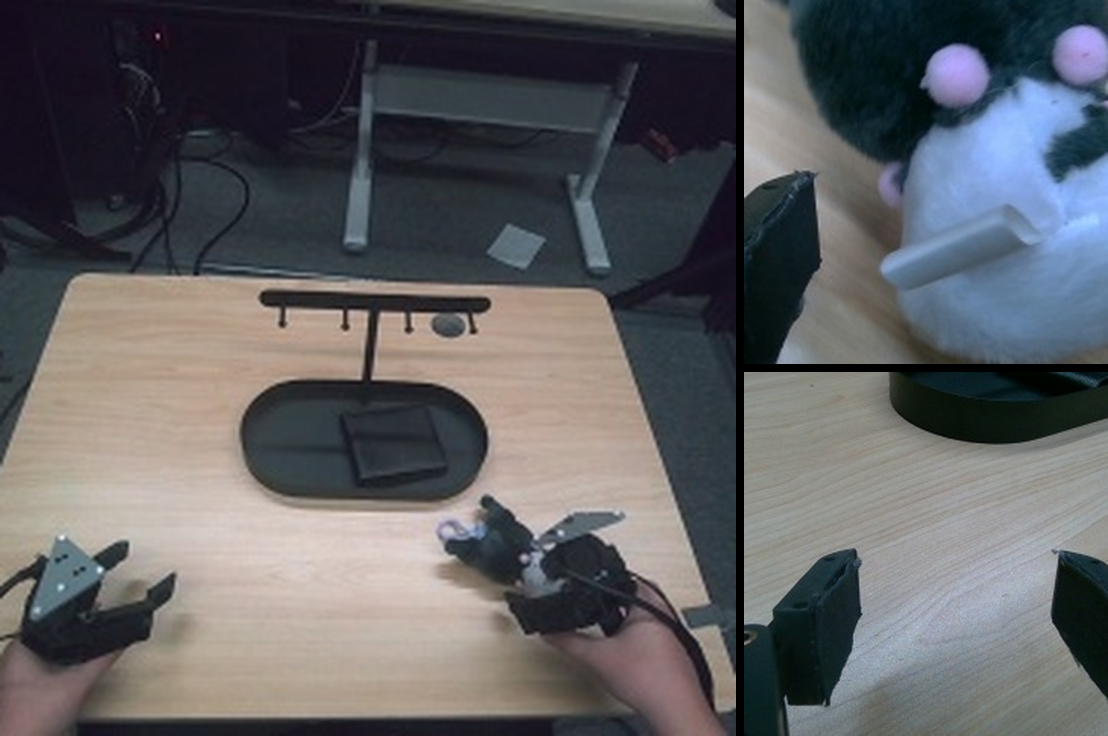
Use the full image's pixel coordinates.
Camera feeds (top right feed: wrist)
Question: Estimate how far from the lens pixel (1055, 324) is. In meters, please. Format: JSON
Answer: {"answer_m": 0.071}

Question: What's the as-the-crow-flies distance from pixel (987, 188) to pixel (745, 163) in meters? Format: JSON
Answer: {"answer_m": 0.079}

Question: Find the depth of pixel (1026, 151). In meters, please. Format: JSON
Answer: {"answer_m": 0.067}

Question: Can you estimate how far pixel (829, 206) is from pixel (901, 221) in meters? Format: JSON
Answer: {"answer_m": 0.020}

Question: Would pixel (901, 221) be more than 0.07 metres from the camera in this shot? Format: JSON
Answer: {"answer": true}

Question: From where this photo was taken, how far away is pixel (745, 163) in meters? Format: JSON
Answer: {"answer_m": 0.121}

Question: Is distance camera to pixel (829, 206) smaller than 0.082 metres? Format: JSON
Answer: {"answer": false}

